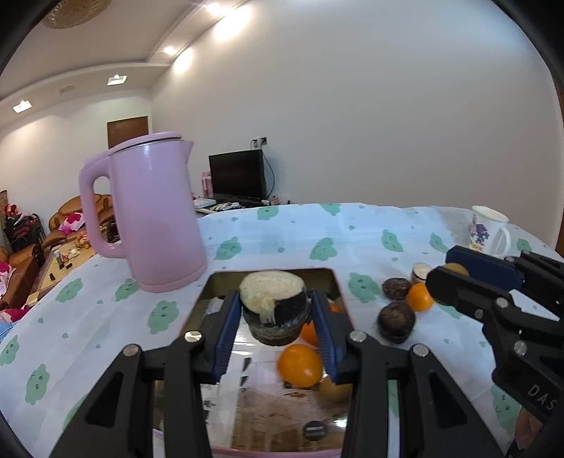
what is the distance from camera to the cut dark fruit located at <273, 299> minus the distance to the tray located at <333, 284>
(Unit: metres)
Depth difference is -0.128 meters.
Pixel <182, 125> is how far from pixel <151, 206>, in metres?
Straight line: 3.032 meters.
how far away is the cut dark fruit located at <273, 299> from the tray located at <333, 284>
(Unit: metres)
I get 0.145 meters.
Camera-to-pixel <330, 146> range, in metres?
Roughly 1.410 meters from the viewpoint.
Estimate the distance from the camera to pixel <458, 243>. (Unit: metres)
Roughly 0.365 meters from the viewpoint.
